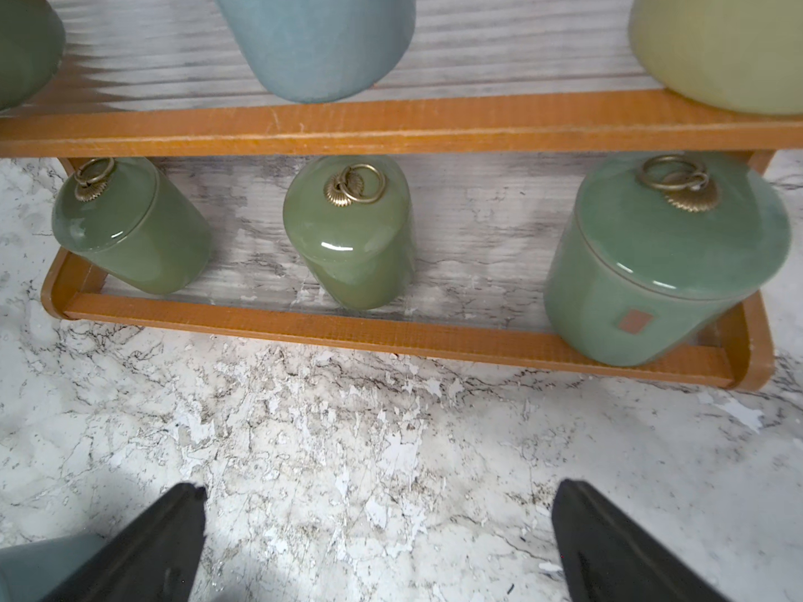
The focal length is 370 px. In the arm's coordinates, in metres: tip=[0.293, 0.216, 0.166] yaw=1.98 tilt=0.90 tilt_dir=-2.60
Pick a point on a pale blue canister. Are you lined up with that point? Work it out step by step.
Pale blue canister: at (320, 22)
Where the gripper would land, going straight down: (412, 490)
Offset right in the picture ≈ -0.012 m
Offset up in the picture ≈ 0.135 m
Picture right, in the arm's axes = (cos(yaw), sin(yaw)) = (cos(1.98), sin(1.98)) = (-0.398, 0.917)
Picture up, in the arm's axes = (-sin(yaw), cos(yaw)) = (-0.917, -0.398)
Move = offset right × picture right + offset up × picture up = -0.012 × (-0.398, 0.917) + 0.135 × (-0.917, -0.398) = (-0.119, -0.065) m
Target = tip + move = (0.293, 0.216) + (-0.119, -0.065) = (0.174, 0.151) m
Distance to move = √((-0.119)² + (-0.065)²) = 0.136 m
Lined up (within 0.02 m)? 0.136 ≥ 0.02, so no
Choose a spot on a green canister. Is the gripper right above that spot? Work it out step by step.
Green canister: at (346, 209)
Where the gripper would land, going straight down: (412, 490)
Offset right in the picture ≈ -0.023 m
Offset up in the picture ≈ 0.126 m
Picture right, in the arm's axes = (cos(yaw), sin(yaw)) = (cos(1.98), sin(1.98)) = (-0.398, 0.917)
Picture up, in the arm's axes = (-sin(yaw), cos(yaw)) = (-0.917, -0.398)
Move = offset right × picture right + offset up × picture up = -0.023 × (-0.398, 0.917) + 0.126 × (-0.917, -0.398) = (-0.106, -0.071) m
Target = tip + move = (0.293, 0.216) + (-0.106, -0.071) = (0.187, 0.145) m
Distance to move = √((-0.106)² + (-0.071)²) = 0.128 m
Lined up (within 0.02 m)? 0.128 ≥ 0.02, so no
